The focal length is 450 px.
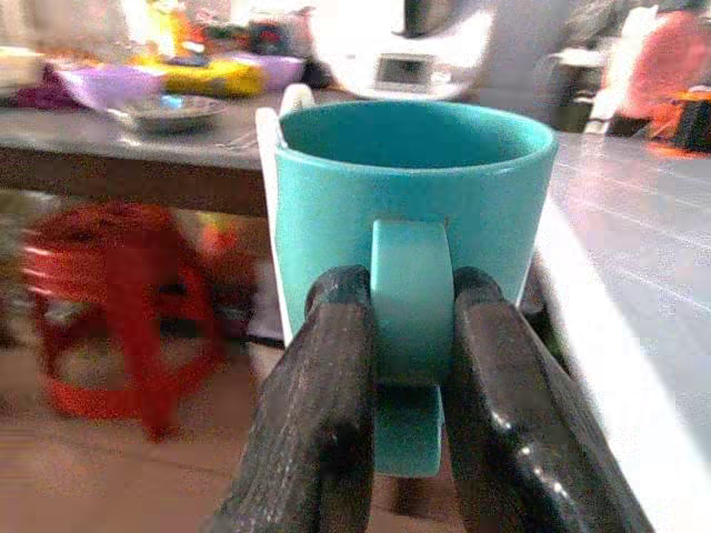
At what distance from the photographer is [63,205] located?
1007 mm

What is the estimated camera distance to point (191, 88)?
0.887 metres

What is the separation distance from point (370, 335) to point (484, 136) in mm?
104

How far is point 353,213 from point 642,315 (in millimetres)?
244

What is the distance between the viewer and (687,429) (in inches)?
7.26

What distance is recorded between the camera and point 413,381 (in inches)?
3.15

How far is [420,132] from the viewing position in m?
0.160

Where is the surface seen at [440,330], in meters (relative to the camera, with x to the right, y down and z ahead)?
(0.014, 0.012, 0.078)

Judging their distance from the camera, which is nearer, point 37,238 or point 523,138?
point 523,138

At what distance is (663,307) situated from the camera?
0.905 feet

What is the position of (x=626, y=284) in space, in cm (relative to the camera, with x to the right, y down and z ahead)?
(17.9, 1.6, 29.9)

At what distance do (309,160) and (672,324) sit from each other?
0.257m

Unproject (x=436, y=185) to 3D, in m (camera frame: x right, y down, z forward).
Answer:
(0.016, -0.015, 0.089)

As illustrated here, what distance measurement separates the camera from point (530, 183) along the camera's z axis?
0.102 m

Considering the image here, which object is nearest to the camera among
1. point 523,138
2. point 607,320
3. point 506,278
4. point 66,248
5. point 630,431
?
point 506,278

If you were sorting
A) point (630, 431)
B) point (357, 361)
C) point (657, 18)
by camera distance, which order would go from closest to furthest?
point (357, 361) < point (630, 431) < point (657, 18)

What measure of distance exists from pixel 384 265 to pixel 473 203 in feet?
0.082

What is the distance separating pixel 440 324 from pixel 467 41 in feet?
2.975

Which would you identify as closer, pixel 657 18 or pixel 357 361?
pixel 357 361

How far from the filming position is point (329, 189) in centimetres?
9.4

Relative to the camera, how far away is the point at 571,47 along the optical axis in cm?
90.2

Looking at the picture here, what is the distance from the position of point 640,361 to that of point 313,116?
0.201 metres

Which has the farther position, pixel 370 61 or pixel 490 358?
pixel 370 61
